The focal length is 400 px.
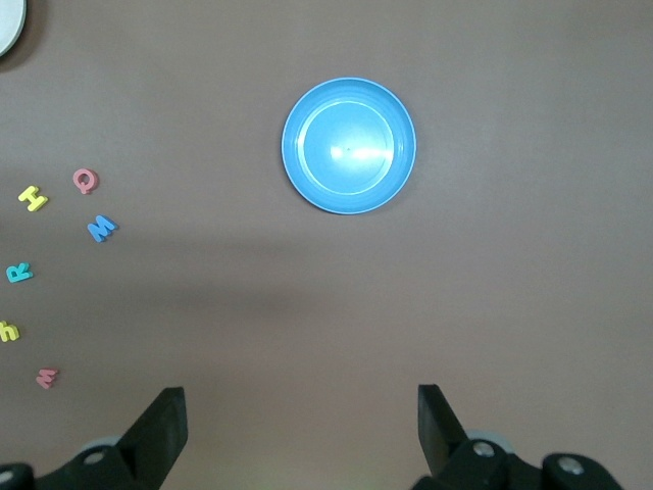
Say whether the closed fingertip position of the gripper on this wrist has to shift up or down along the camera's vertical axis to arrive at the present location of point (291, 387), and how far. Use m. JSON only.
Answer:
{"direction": "down", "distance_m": 0.174}

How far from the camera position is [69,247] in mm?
627

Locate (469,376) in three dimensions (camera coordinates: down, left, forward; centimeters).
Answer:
(21.3, -23.2, 64.6)

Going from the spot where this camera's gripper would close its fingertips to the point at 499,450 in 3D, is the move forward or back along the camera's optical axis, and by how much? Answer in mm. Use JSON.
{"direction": "back", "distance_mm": 61}

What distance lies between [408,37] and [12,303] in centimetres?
75.4

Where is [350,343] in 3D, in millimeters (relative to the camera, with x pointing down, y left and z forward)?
(157, -35, 642)

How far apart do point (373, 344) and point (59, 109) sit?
2.003ft

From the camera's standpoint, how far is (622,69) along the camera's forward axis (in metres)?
0.578

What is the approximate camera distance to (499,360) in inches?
25.28

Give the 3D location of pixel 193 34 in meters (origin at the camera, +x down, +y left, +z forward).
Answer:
(-0.315, 0.201, 0.581)

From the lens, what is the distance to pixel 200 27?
580mm

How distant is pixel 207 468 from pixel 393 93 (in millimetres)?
690

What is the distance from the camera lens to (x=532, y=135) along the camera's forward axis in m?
0.594

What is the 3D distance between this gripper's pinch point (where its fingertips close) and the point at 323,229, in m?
0.463

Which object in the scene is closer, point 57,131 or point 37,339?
point 57,131

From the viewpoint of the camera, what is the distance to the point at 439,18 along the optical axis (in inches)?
22.58

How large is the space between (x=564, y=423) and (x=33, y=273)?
0.910 m

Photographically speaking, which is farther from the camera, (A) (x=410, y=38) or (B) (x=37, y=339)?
(B) (x=37, y=339)

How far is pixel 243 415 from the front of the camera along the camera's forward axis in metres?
0.662

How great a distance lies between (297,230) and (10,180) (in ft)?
1.498

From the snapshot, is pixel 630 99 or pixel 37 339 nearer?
pixel 630 99

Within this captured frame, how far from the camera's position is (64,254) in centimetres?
62.8

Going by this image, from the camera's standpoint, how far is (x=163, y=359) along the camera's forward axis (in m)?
0.651

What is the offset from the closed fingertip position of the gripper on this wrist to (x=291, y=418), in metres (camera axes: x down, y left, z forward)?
(0.228, 0.052, 0.497)

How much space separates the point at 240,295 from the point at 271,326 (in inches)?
2.80
